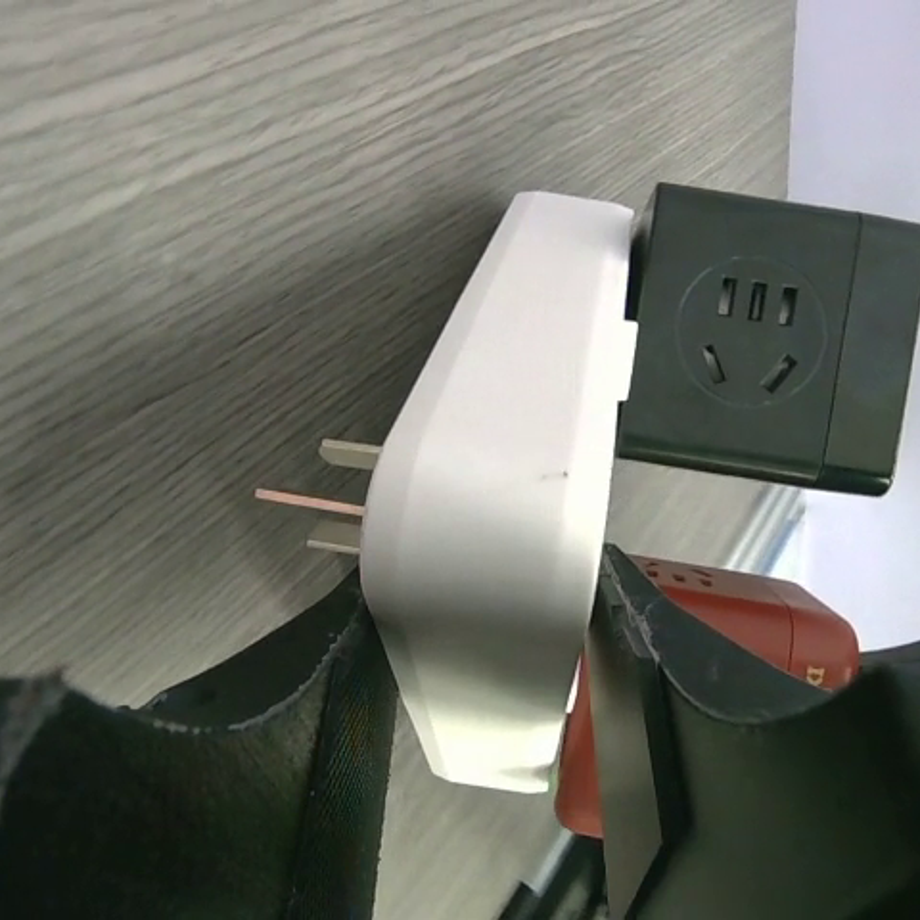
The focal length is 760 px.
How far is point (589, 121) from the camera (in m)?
0.222
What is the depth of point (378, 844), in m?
0.117
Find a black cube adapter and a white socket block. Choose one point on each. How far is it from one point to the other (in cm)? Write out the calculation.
Black cube adapter: pixel (775, 307), depth ≈ 15.4 cm
White socket block: pixel (485, 506), depth ≈ 10.4 cm
Gap in the image plane ≈ 6.9 cm
Depth gap = 15.4 - 10.4 = 5.0 cm
Total distance = √(gap in the image plane² + depth gap²) = √(6.9² + 5.0²) = 8.5 cm
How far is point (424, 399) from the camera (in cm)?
11.7
